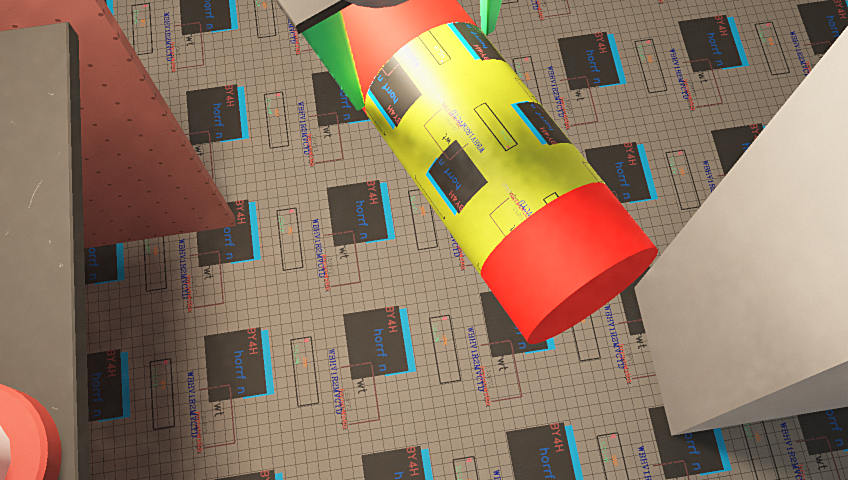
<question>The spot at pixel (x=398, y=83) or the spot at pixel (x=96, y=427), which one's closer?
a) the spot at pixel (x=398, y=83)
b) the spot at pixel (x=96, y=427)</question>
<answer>a)</answer>
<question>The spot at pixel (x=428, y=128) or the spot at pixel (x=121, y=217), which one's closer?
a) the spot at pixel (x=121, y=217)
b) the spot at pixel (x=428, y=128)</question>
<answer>b)</answer>
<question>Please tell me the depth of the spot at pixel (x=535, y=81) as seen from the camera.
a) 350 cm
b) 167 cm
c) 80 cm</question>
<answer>b)</answer>
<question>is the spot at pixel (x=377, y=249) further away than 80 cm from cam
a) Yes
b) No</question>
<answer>a)</answer>
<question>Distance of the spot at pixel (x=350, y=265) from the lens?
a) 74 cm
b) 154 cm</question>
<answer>b)</answer>
